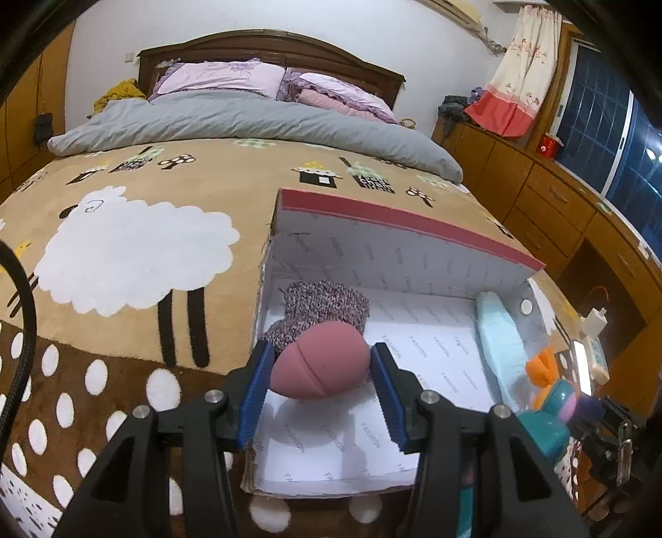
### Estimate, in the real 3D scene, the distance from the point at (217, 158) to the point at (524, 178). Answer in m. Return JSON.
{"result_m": 1.613}

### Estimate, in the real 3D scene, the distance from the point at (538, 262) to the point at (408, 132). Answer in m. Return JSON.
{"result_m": 0.871}

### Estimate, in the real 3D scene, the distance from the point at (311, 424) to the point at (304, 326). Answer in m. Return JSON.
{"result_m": 0.067}

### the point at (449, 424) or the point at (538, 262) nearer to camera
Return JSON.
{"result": "point at (449, 424)"}

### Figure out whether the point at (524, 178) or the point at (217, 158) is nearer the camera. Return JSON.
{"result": "point at (217, 158)"}

